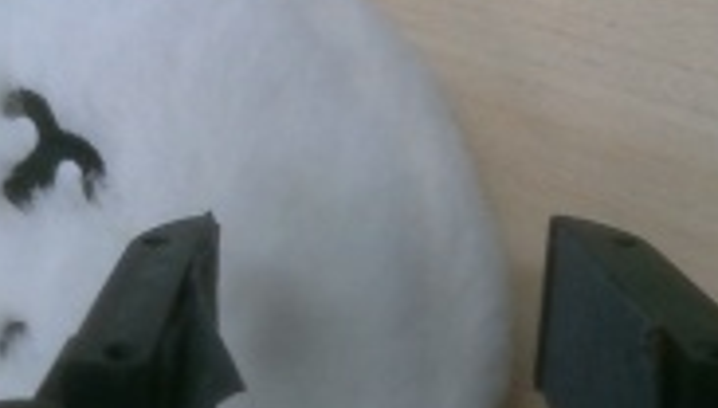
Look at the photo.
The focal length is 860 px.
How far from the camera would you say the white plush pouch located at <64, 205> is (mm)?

Around 128 mm

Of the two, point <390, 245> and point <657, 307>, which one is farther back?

Point <390, 245>

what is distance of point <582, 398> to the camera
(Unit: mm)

Around 87 mm

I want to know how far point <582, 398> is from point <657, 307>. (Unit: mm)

Around 16 mm

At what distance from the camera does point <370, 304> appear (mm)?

Around 123 mm

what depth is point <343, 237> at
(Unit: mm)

Around 124 mm

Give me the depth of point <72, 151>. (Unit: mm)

Around 134 mm

